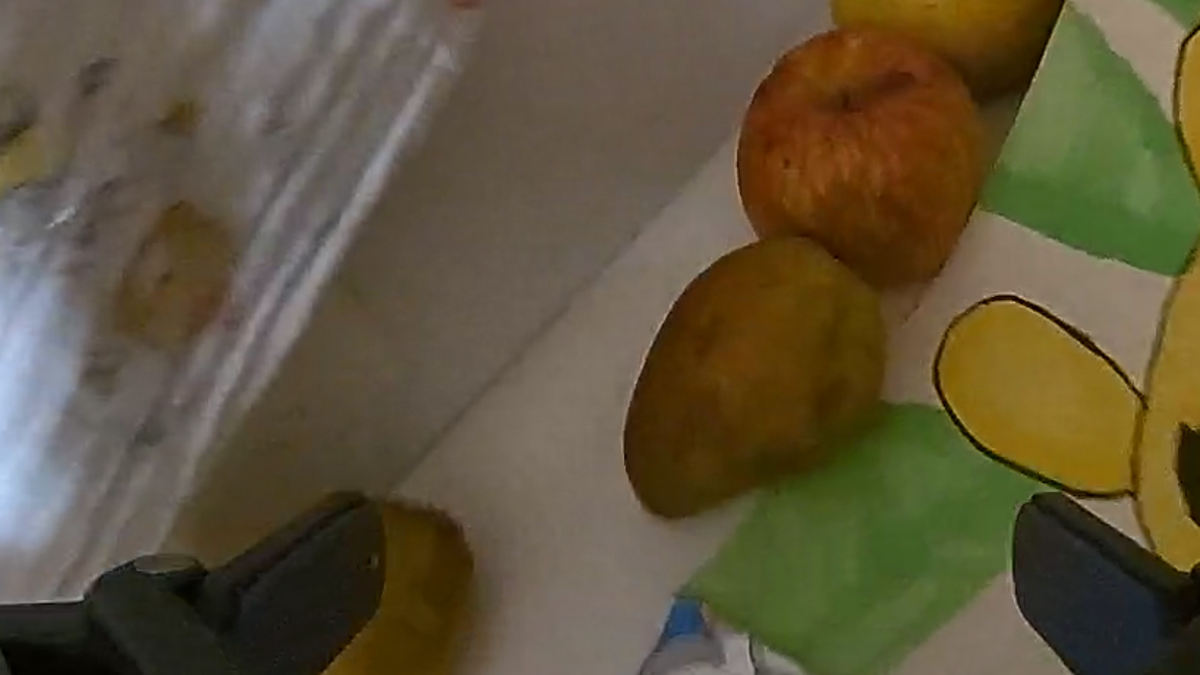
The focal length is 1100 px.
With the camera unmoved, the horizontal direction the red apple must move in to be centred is left.
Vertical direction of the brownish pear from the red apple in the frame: down
